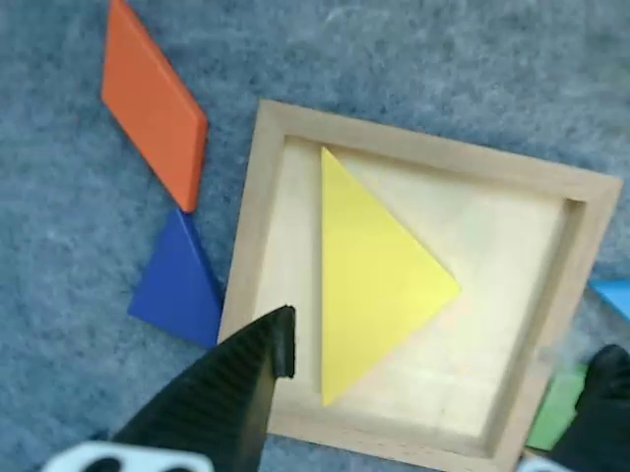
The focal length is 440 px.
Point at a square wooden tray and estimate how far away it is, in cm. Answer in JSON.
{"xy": [268, 210], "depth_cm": 15.9}
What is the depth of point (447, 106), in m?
0.149
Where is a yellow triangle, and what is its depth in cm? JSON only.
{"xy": [374, 276], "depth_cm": 15.6}
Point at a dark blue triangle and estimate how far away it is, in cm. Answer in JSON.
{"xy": [178, 285], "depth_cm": 16.5}
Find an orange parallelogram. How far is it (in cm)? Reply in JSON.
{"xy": [153, 112], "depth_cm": 15.1}
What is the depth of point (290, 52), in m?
0.150
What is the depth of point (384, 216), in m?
0.151
